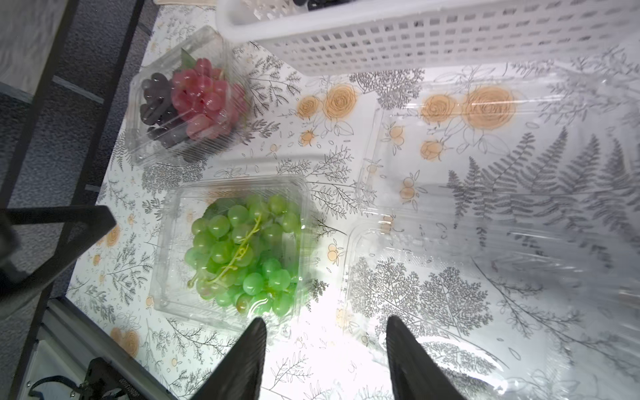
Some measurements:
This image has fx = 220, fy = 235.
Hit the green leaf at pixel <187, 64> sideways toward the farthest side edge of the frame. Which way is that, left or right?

right

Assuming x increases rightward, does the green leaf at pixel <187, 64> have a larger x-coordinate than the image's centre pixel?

no

